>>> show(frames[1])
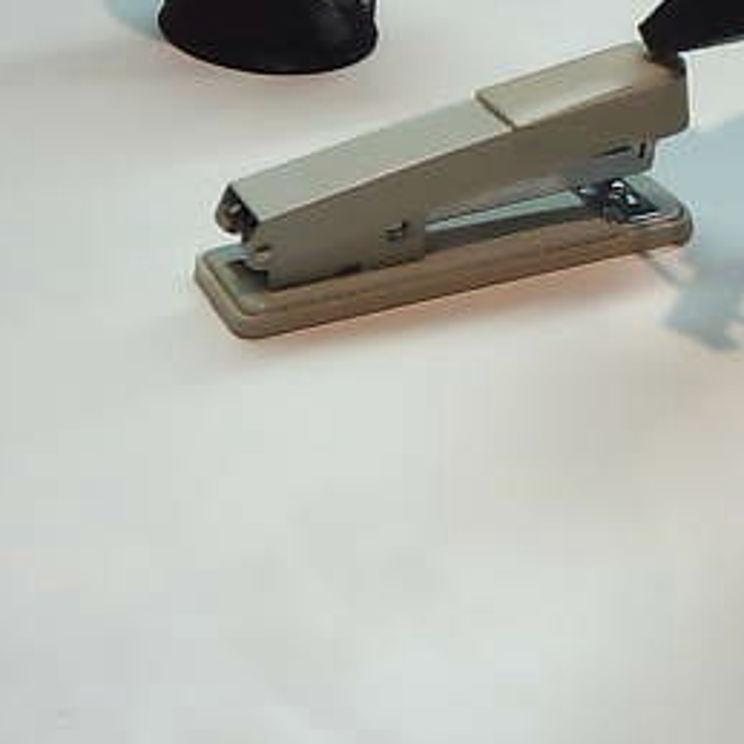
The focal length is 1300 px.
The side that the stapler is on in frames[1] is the right.
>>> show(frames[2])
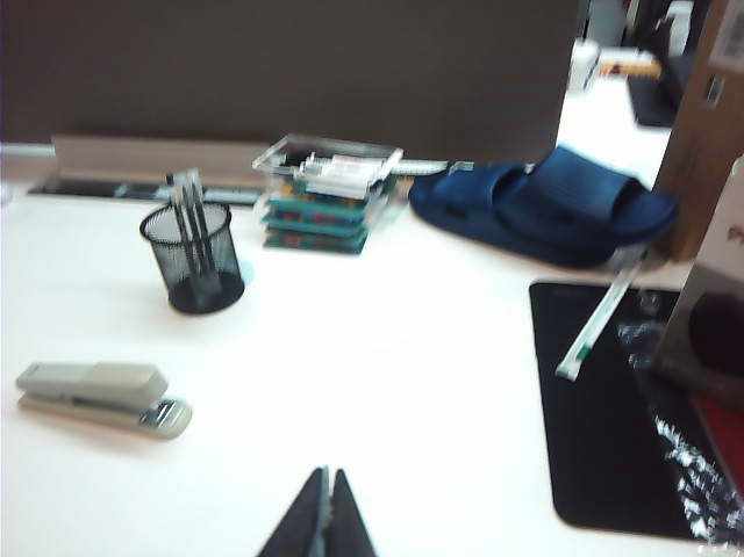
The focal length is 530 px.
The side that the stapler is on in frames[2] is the left.
